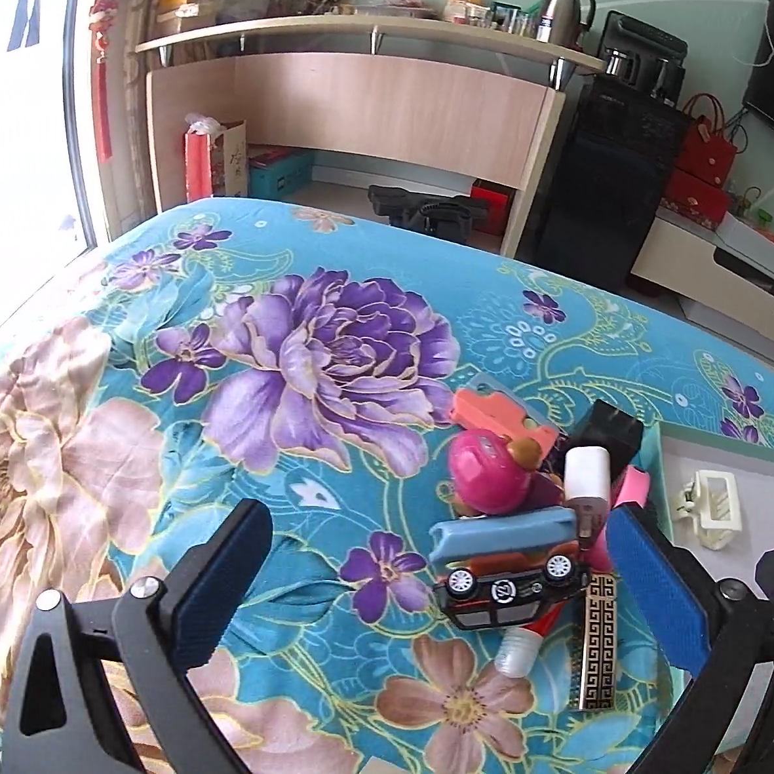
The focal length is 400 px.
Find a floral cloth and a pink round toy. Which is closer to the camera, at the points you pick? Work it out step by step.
Floral cloth: pixel (281, 355), depth: about 27.4 cm
Pink round toy: pixel (492, 482), depth: about 17.0 cm
Comparison: 17.0 < 27.4
Closer to the camera: pink round toy
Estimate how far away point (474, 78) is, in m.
1.031
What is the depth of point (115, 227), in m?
1.030
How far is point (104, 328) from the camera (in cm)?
24.4
